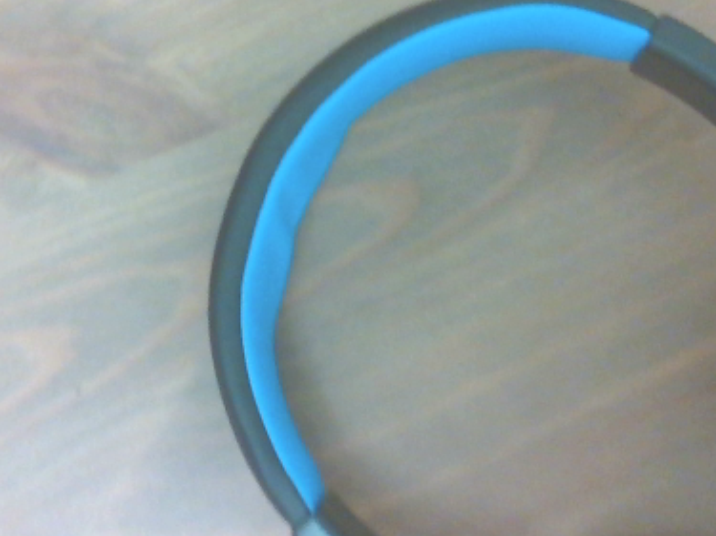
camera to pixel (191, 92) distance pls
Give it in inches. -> Roughly 10.8 inches from the viewpoint.
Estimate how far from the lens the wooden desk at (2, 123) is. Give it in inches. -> Close to 10.7 inches.
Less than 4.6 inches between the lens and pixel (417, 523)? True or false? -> false
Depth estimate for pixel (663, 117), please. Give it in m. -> Somewhere near 0.284 meters.
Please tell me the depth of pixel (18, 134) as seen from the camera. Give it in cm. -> It's roughly 27.2 centimeters from the lens.
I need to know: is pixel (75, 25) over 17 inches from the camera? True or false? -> false
